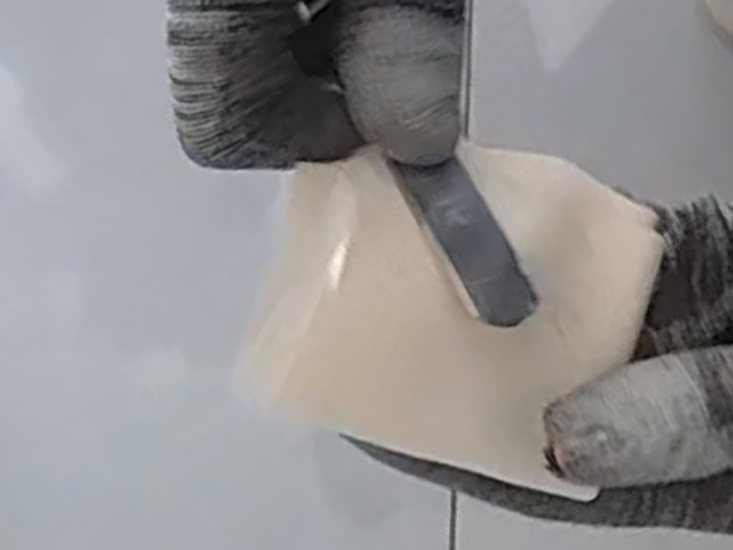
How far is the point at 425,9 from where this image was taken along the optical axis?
0.593 ft

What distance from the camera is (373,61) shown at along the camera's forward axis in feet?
0.59

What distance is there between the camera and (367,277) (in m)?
0.17

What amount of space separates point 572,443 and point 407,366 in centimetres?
3.1

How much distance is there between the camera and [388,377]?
0.568ft

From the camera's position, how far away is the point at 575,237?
0.611 ft

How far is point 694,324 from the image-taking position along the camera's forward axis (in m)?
0.20

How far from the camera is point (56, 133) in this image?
18.90 inches

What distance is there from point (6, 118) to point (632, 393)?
39.4 centimetres

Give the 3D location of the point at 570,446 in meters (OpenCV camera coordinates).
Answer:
(0.035, 0.029, 0.168)

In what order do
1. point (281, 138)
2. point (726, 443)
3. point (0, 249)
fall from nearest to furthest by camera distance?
point (726, 443) → point (281, 138) → point (0, 249)

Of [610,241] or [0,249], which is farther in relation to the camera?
[0,249]

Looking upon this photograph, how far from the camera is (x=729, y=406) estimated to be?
16.3 cm

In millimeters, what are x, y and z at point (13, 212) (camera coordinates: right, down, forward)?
(-171, -30, 473)

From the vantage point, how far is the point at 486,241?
181 mm

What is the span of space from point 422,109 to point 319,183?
2.4 cm

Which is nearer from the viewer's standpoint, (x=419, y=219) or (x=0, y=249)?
(x=419, y=219)

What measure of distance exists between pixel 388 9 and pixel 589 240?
57 millimetres

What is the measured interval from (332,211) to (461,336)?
0.110 feet

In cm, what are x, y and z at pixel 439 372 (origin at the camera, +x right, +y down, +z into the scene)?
(1.3, 1.8, 17.6)

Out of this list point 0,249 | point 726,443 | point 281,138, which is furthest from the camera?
point 0,249

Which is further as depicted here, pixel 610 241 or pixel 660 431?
pixel 610 241

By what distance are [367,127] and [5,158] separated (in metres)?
0.35
